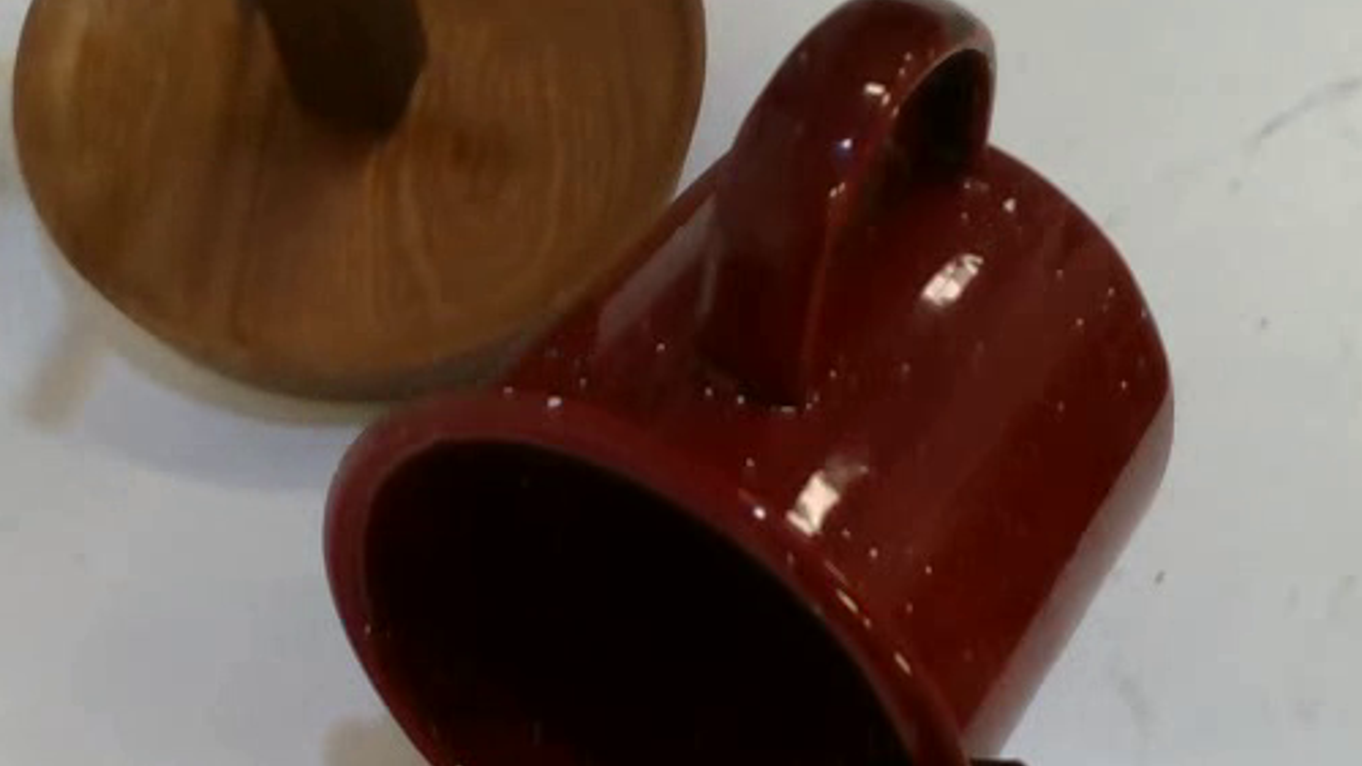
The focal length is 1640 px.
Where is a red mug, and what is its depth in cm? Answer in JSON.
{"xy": [774, 532], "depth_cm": 16.1}
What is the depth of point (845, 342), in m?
0.175
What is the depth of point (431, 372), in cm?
32.5
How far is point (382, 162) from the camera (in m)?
0.335
